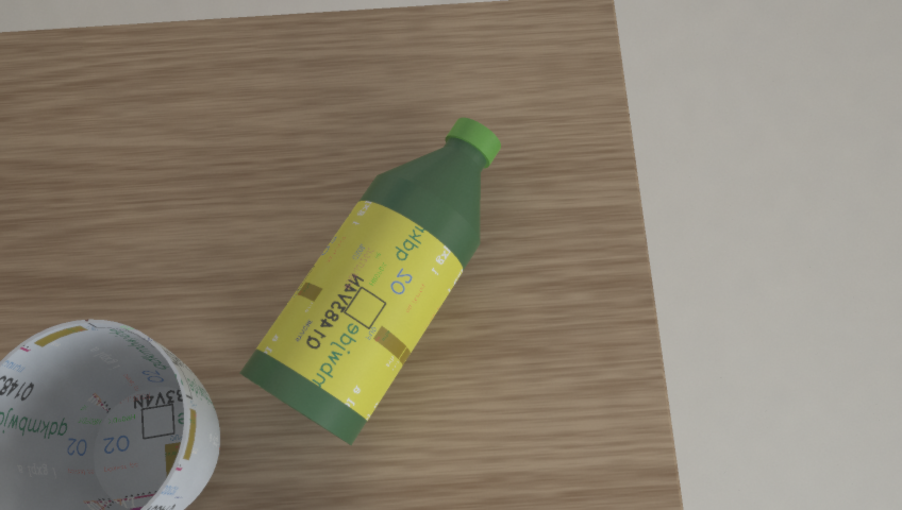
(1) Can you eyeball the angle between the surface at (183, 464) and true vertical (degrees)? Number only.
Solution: 0
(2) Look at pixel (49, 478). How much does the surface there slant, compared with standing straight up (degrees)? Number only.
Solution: 10
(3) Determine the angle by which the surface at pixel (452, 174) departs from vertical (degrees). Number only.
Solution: 56
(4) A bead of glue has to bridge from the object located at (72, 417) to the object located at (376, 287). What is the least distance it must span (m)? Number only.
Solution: 0.02
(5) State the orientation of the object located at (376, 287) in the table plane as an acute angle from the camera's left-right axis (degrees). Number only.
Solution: 58
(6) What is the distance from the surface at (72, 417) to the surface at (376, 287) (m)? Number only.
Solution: 0.18
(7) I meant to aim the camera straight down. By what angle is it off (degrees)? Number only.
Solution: 18
